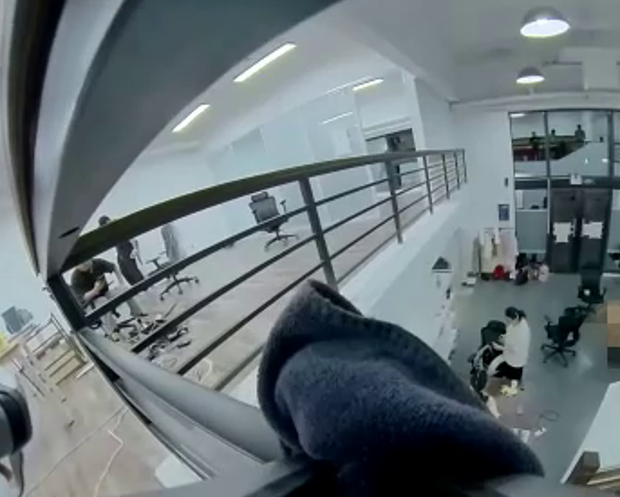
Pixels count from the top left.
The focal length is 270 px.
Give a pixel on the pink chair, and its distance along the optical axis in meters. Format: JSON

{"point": null, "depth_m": null}

i need the depth for the dark blue cloth located at (369, 400)
(Unit: meters) Format: JSON

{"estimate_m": 0.08}

